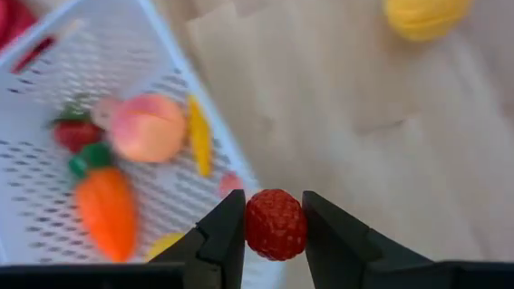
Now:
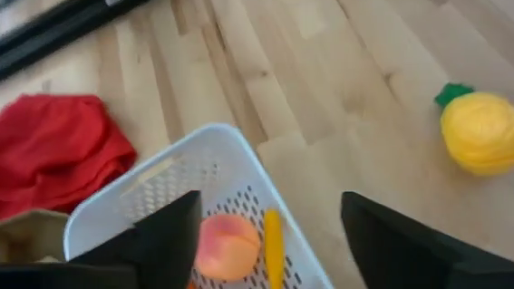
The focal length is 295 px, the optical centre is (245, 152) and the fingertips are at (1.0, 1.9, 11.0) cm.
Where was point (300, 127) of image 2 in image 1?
out of view
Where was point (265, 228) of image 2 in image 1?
[190, 111]
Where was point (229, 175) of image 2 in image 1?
[157, 58]
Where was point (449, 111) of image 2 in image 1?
out of view
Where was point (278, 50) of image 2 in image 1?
out of view
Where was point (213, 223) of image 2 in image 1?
[132, 103]
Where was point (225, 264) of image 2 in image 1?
[145, 144]
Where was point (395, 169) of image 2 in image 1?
[332, 43]
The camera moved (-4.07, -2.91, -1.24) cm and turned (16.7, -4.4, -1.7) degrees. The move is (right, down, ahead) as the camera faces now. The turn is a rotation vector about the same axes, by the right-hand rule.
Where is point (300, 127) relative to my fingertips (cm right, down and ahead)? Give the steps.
In image 1: out of view, so can't triangulate
Depth ≈ 28.9 cm
Right of the camera = (x - centre x) * depth / focal length = (300 - 245) * 28.9 / 295 = 5.4 cm
Down from the camera = (y - centre y) * depth / focal length = (127 - 152) * 28.9 / 295 = -2.4 cm
Offset = (right, down, depth) - fingertips = (5.4, -2.4, 28.9) - (1.0, 1.9, 11.0) = (4.4, -4.3, 17.9) cm
Is that point where the fingertips would close? no
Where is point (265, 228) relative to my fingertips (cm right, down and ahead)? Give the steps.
In image 1: (190, 111)
Lens distortion: small
Without the rotation = (190, 111) rotated by (-16.7, 4.4, 1.7) degrees = (213, 196)
Shift in x = 213 - 265 = -52 px
Pixels from centre = 213 - 245 = -32 px
Depth = (focal length * move right - pixels from centre * move ahead) / shift = (295 * (-4.07) - (-32) * (-1.24)) / (-52) = (-1200.65 - 39.68) / (-52) = -1240.33 / (-52) = 23.9 cm
Right of the camera = (x - centre x) * depth / focal length = (265 - 245) * 23.9 / 295 = 1.6 cm
Down from the camera = (y - centre y) * depth / focal length = (228 - 152) * 23.9 / 295 = 6.2 cm
Offset = (right, down, depth) - fingertips = (1.6, 6.2, 23.9) - (1.0, 1.9, 11.0) = (0.6, 4.3, 12.9) cm
Is that point where the fingertips would close? no
